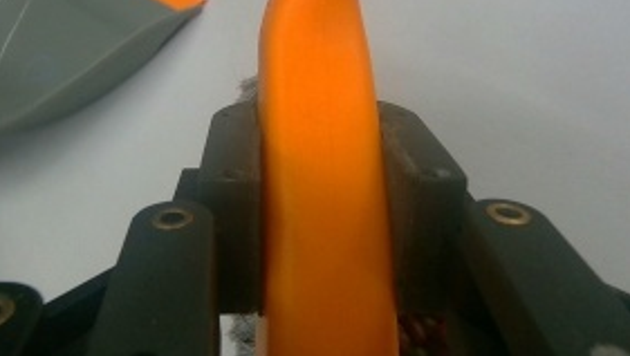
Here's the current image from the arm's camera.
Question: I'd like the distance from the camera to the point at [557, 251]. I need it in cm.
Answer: 6.7 cm

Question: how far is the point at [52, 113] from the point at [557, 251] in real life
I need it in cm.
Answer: 23.3 cm

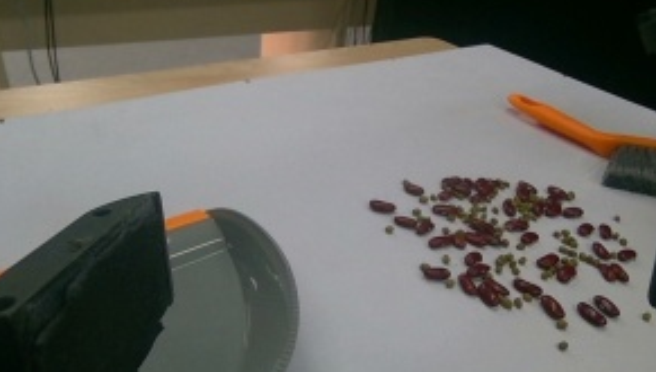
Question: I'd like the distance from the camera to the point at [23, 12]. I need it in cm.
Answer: 134.3 cm

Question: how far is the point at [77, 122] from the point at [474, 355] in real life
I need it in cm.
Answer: 31.6 cm

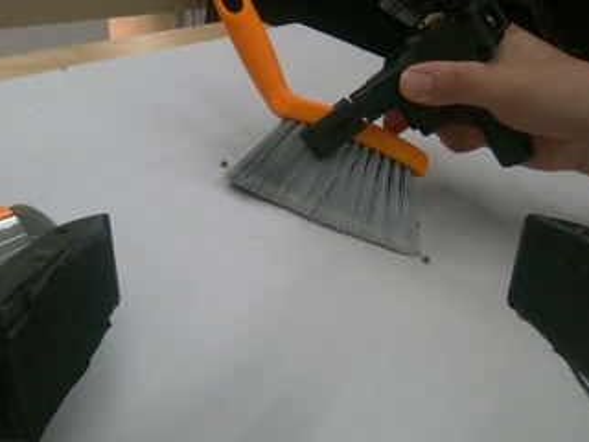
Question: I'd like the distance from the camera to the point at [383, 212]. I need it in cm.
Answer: 28.2 cm

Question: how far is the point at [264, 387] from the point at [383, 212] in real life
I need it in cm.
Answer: 14.9 cm

